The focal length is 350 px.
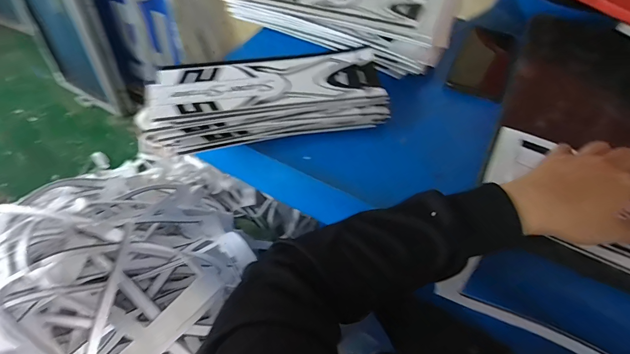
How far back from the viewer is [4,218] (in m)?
0.541

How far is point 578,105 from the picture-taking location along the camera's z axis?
44.9 cm

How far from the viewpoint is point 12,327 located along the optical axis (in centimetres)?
41.2

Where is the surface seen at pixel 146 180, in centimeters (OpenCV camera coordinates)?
(-42.3, 1.0, 87.9)

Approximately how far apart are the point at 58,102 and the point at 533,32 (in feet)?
8.530

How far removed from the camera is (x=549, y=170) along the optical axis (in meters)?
0.301

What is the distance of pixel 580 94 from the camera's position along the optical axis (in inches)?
17.99

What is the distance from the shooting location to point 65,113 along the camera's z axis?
2068 mm

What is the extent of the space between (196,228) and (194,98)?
26.2cm

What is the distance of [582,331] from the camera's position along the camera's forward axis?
35.7 cm

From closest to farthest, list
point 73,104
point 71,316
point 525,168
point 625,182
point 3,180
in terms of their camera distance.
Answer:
point 625,182 < point 525,168 < point 71,316 < point 3,180 < point 73,104

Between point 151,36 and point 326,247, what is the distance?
1.748 meters

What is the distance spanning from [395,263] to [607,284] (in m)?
0.220

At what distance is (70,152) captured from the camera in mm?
1831

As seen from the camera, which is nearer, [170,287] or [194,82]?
[194,82]

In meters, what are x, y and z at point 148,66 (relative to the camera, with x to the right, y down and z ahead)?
(-0.857, -0.569, 1.796)

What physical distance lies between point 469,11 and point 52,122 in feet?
7.329

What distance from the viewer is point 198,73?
468 mm

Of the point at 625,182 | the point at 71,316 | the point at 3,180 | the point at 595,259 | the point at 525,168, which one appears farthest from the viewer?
the point at 3,180

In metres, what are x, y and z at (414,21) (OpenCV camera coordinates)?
(0.146, -0.229, 0.514)

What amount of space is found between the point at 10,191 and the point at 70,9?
100.9 cm

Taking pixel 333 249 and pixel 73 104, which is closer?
pixel 333 249

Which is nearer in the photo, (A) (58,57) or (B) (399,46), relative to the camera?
(B) (399,46)
